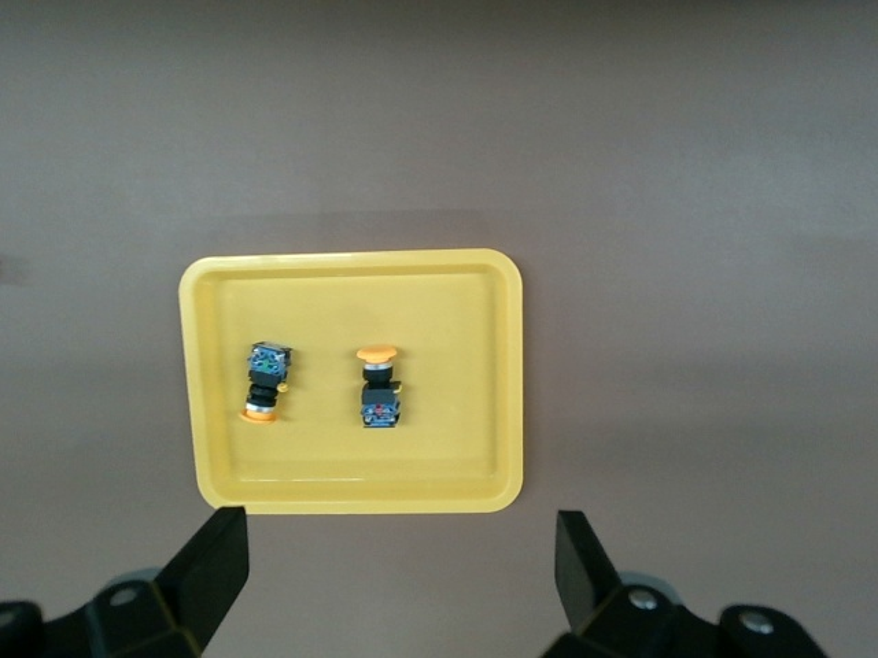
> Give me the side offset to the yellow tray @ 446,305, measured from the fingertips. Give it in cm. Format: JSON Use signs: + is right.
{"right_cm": 1.8}
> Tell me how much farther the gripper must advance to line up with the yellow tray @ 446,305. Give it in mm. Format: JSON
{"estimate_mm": 380}
